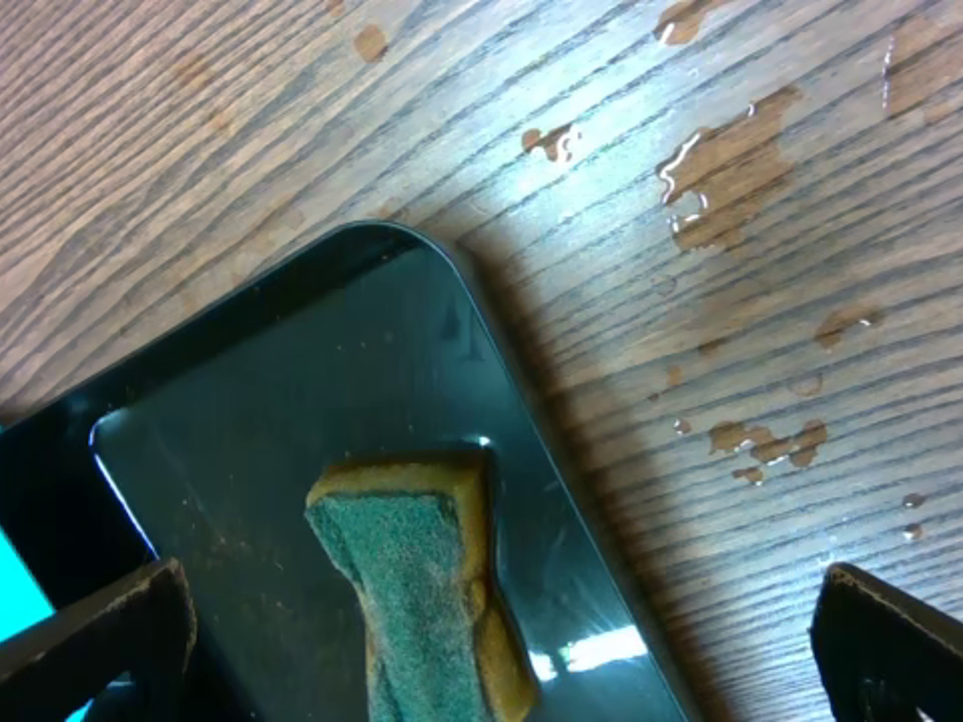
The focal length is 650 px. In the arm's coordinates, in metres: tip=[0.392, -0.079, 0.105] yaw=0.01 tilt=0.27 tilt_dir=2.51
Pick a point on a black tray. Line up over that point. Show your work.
Black tray: at (265, 402)
Spot straight below the gripper: (578, 379)
Gap right in the picture ~ -0.106 m
Gap up in the picture ~ -0.015 m
Picture right, in the arm's axes = (cos(yaw), sin(yaw)) = (cos(0.01), sin(0.01)) = (1.000, 0.010)
Picture up, in the arm's axes = (-sin(yaw), cos(yaw)) = (-0.010, 1.000)
Move = gap right * picture right + gap up * picture up = -0.106 * (1.000, 0.010) + (-0.015) * (-0.010, 1.000) = (-0.106, -0.016) m
New position = tip + move = (0.392, -0.079) + (-0.106, -0.016) = (0.286, -0.095) m
Distance to move = sqrt((-0.106)**2 + (-0.016)**2) = 0.107 m
Already lined up (within 0.02 m)? 0.107 >= 0.02, so no
